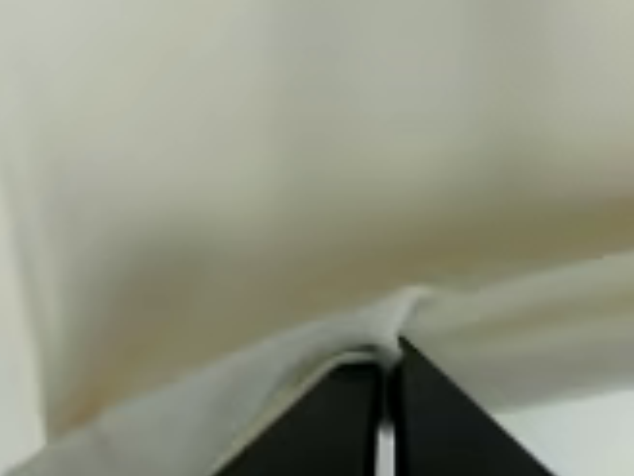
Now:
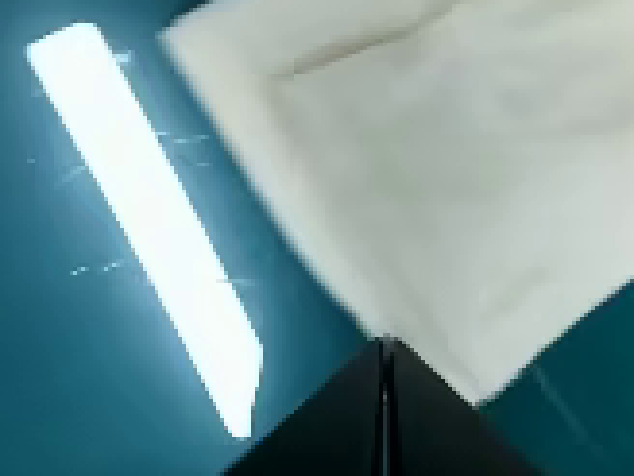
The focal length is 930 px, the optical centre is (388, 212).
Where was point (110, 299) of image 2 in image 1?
out of view
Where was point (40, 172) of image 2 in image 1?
out of view
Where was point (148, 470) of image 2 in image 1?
out of view
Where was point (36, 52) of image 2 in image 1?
out of view
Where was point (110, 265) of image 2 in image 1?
out of view
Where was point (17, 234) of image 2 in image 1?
out of view
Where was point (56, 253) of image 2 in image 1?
out of view
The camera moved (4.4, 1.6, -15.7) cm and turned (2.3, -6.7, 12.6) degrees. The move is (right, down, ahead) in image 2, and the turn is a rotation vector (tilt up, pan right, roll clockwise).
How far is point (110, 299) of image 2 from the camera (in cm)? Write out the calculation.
In image 1: out of view, so can't triangulate
Depth ≈ 37.4 cm
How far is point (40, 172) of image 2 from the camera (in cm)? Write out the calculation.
In image 1: out of view, so can't triangulate
Depth ≈ 35.8 cm
